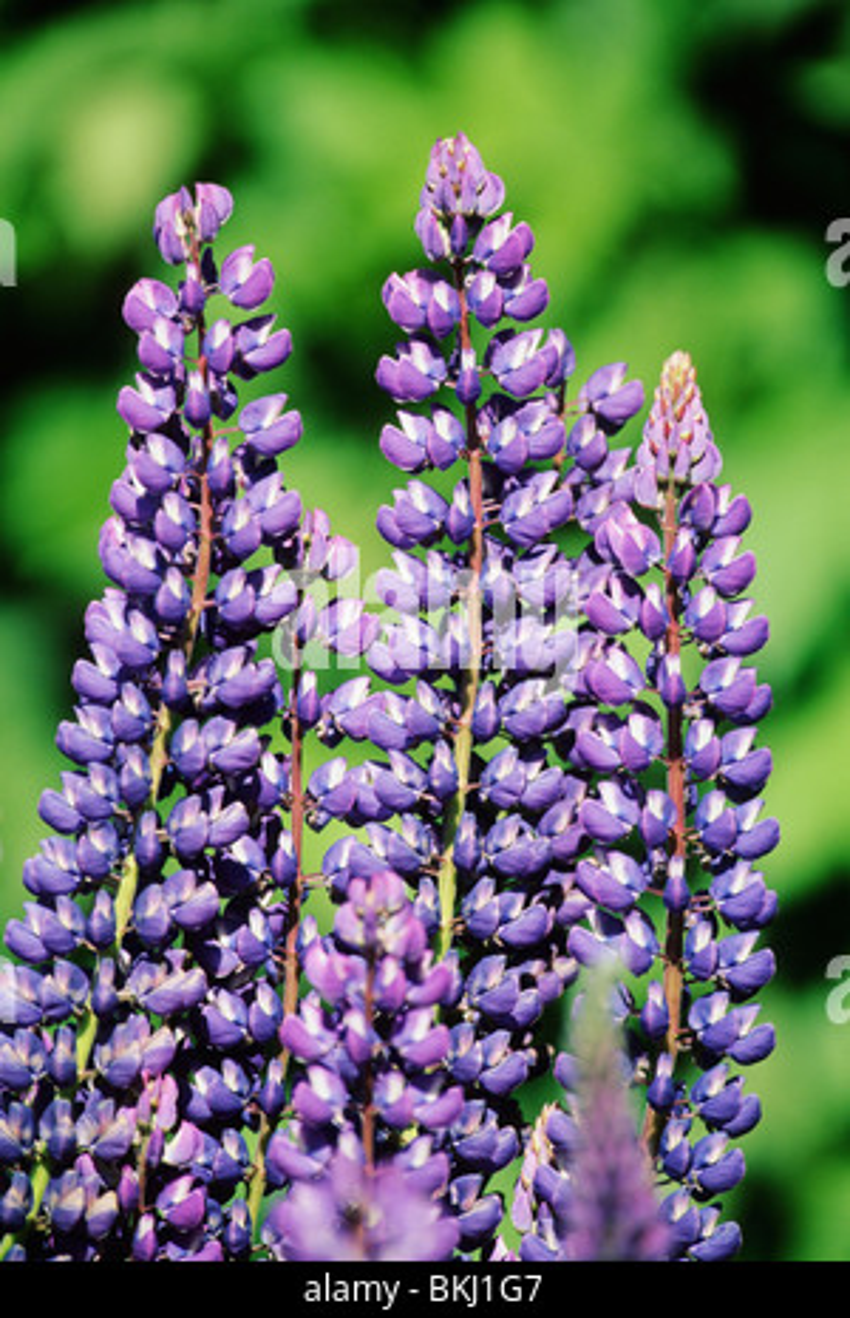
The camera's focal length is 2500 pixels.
- depth at the green stem at 477,650: 64 cm
- dist the point at 137,721 to the point at 522,605: 11 cm
- distance camera to the point at 522,605: 65 cm
- distance camera to the tall flower spike at 483,644: 65 cm
- distance camera to the point at 267,814: 67 cm
- the point at 140,525 camera distance: 65 cm
